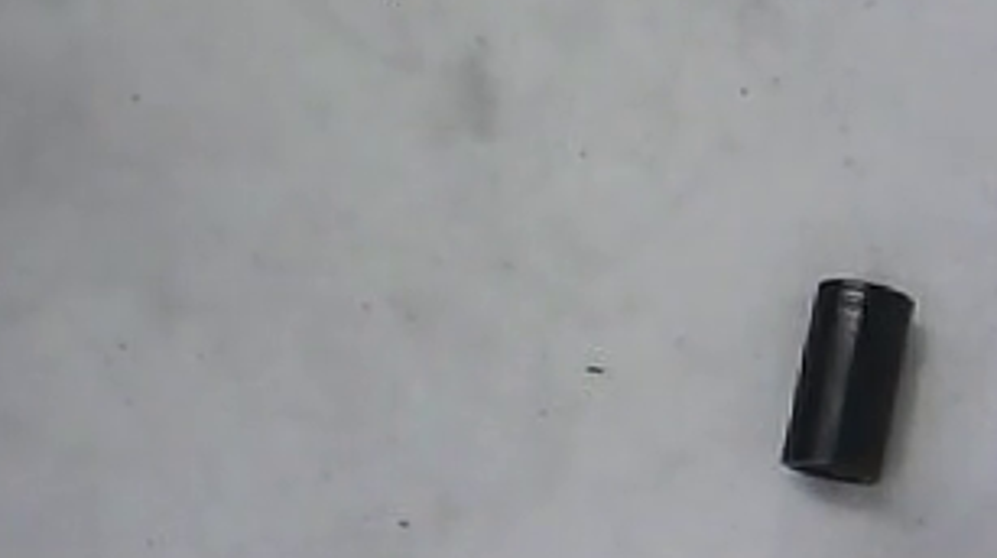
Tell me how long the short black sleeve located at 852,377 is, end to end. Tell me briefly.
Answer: Taking its longest dimension, the short black sleeve located at 852,377 measures about 35 millimeters.
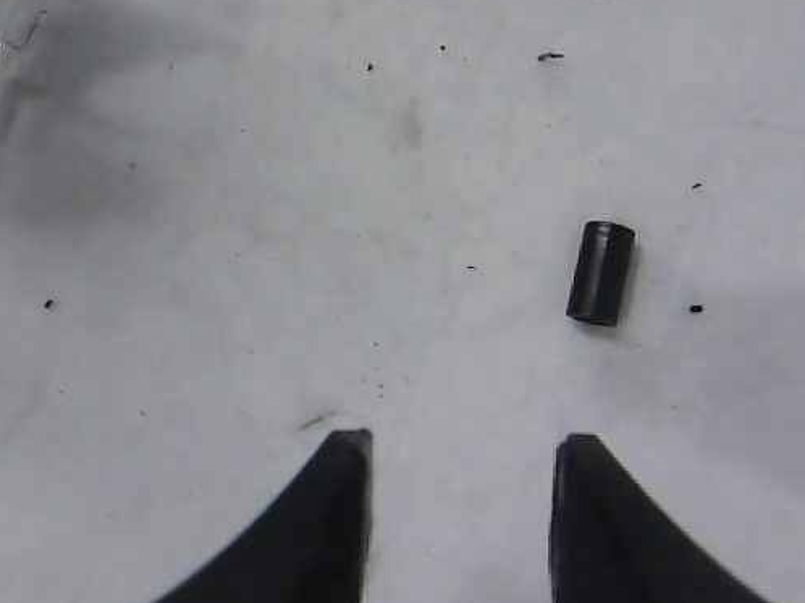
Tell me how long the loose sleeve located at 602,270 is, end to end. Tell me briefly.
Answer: Taking its longest dimension, the loose sleeve located at 602,270 measures about 36 millimeters.
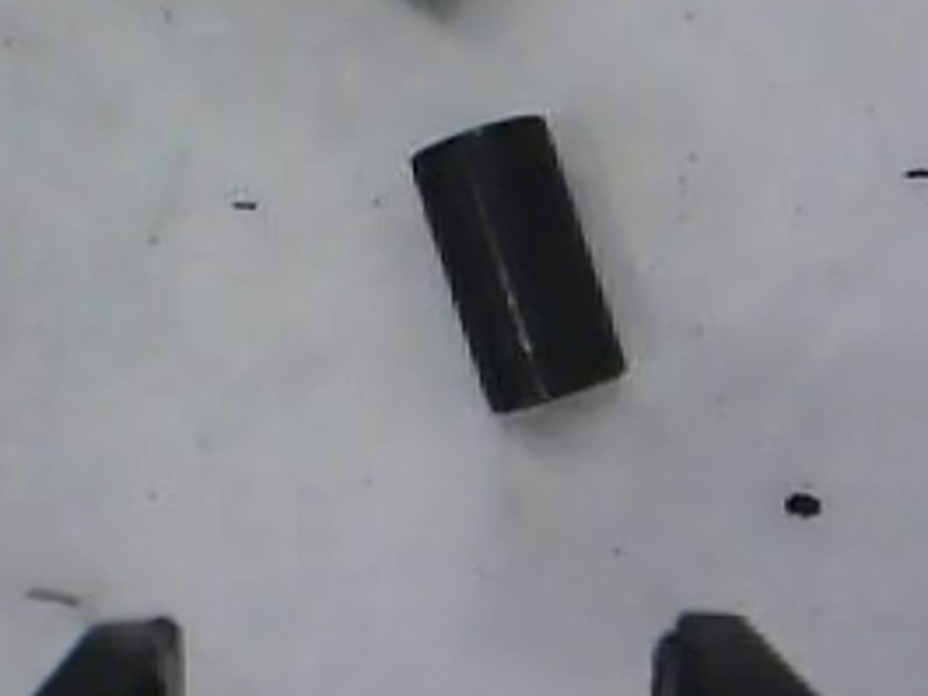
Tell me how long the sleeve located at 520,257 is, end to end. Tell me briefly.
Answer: Taking its longest dimension, the sleeve located at 520,257 measures about 35 millimeters.
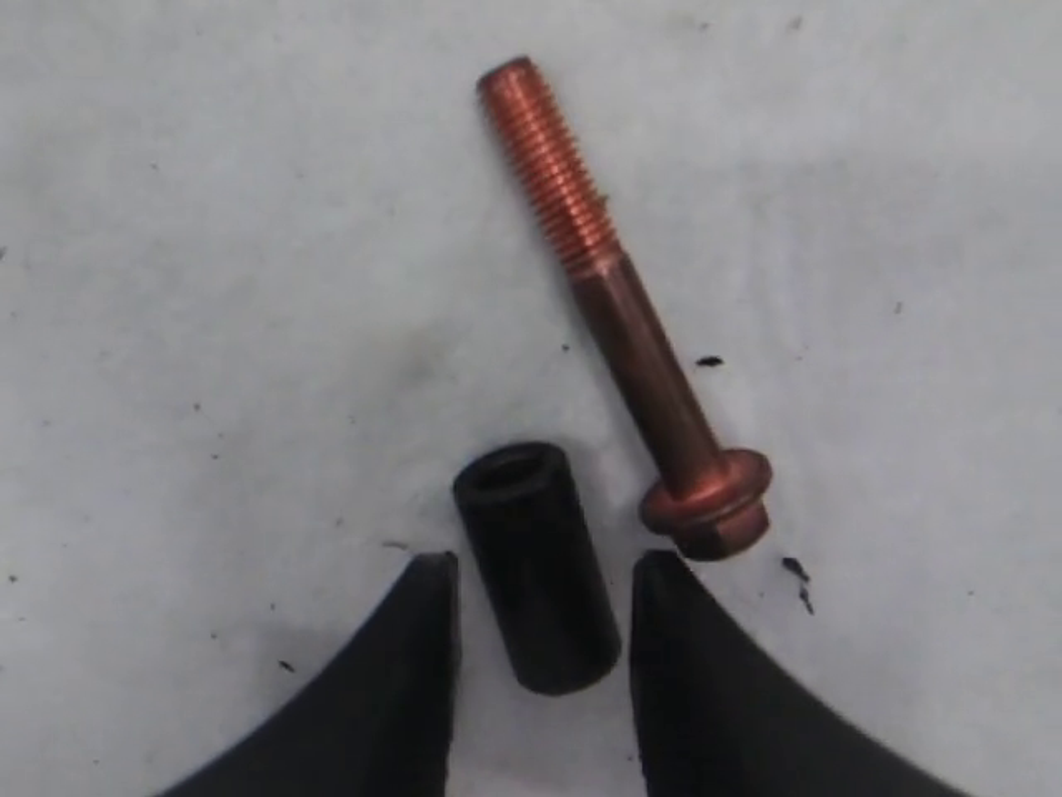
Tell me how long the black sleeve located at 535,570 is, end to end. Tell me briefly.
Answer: Taking its longest dimension, the black sleeve located at 535,570 measures about 40 millimeters.
